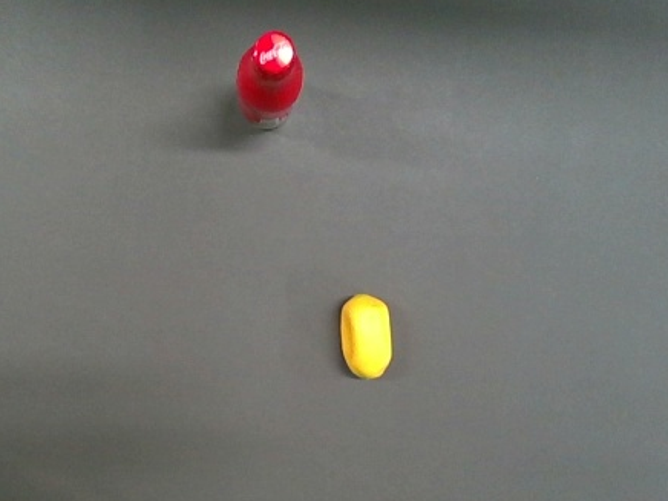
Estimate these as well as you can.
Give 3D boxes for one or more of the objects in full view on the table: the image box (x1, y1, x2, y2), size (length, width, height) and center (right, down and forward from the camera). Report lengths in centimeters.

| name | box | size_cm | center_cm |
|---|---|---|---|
| red bottle | [236, 31, 303, 129] | [4.4, 4.3, 18.7] | [-5.4, -11.8, 48.0] |
| yellow block | [340, 294, 392, 378] | [7.7, 4.2, 4.3] | [2.9, 8.3, 58.0] |

